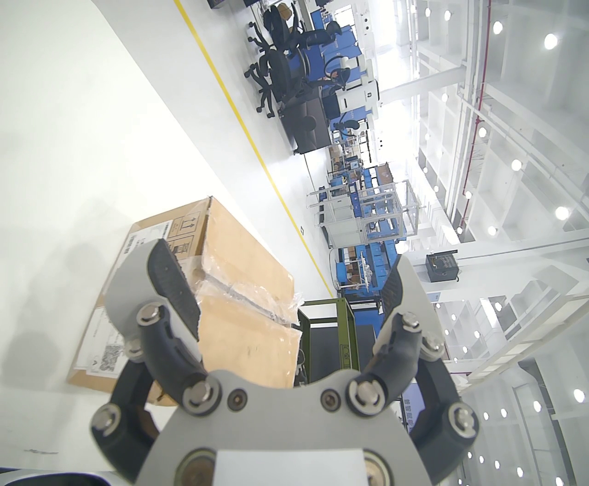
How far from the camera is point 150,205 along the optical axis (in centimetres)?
39.2

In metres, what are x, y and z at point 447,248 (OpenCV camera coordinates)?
(3.445, 0.070, 4.621)

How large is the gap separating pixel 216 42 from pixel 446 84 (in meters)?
4.998

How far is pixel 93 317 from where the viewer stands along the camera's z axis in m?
0.280

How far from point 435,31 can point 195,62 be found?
19.952ft

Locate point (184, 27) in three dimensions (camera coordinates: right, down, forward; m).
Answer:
(-0.764, -1.621, 1.519)

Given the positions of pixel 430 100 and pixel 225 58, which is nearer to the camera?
pixel 225 58

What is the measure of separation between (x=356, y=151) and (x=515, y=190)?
3475 mm

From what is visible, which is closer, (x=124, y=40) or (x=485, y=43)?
(x=124, y=40)

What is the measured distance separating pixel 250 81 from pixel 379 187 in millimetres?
3200

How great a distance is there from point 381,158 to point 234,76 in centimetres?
514.1

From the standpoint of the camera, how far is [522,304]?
4311 millimetres

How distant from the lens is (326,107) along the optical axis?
3.230 m

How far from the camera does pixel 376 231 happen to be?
471.3 cm

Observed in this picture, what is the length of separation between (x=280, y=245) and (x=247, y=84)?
1.886 m

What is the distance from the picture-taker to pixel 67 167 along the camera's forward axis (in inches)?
10.91

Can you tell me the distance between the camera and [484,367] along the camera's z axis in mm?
4791

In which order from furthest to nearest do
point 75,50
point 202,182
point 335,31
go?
point 335,31 → point 202,182 → point 75,50

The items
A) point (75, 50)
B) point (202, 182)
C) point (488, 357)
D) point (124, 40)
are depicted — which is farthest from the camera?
point (488, 357)

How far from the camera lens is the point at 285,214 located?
2.894 metres

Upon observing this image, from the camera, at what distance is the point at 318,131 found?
132.56 inches

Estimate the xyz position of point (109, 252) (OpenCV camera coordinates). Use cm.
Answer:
(-26.2, 1.1, 31.4)

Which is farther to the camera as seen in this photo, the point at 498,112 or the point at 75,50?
the point at 498,112
